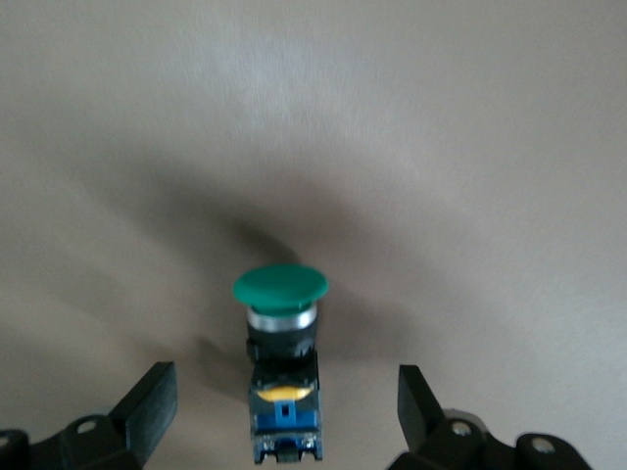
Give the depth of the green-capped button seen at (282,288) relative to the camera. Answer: about 15.2 cm
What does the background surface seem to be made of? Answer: Brushed metal
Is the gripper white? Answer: No, the gripper's fingers are black.
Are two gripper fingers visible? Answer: Yes, two
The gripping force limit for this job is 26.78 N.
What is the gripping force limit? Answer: 26.78 N
